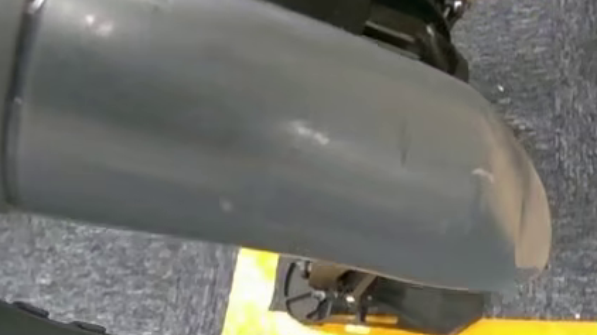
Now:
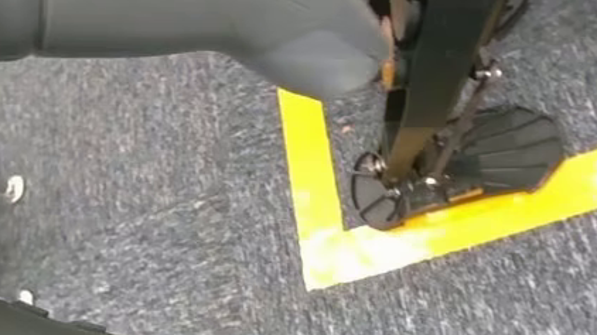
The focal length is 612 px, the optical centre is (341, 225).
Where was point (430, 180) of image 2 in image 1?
[350, 298]
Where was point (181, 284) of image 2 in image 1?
[113, 304]
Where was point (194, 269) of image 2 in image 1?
[129, 294]
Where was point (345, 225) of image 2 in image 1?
[272, 305]
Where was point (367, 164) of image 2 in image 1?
[301, 264]
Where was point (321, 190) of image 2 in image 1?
[265, 264]
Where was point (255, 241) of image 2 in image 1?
[190, 288]
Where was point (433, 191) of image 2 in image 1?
[353, 306]
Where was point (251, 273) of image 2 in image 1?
[176, 318]
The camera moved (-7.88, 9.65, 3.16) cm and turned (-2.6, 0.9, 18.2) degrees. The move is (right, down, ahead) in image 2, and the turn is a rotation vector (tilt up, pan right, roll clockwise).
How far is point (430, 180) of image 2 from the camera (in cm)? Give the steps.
In image 1: (350, 298)
Lens distortion: small
Corrected for the turn = (350, 298) rotated by (2.6, -0.9, -18.2) degrees = (358, 265)
Shift in y = 265 - 180 = 85 px
Pixels from centre = 265 - 225 = 40 px
Depth = (focal length * move down - pixels from centre * move ahead) / shift = (612 * 9.65 - 40 * 3.16) / 85 = (5905.8 - 126.4) / 85 = 5779.4 / 85 = 68.0 cm
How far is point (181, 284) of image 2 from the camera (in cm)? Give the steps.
In image 1: (113, 304)
Lens distortion: small
Corrected for the turn = (113, 304) rotated by (2.6, -0.9, -18.2) degrees = (136, 345)
Shift in y = 345 - 284 = 61 px
Pixels from centre = 345 - 225 = 120 px
Depth = (focal length * move down - pixels from centre * move ahead) / shift = (612 * 9.65 - 120 * 3.16) / 61 = (5905.8 - 379.2) / 61 = 5526.6 / 61 = 90.6 cm
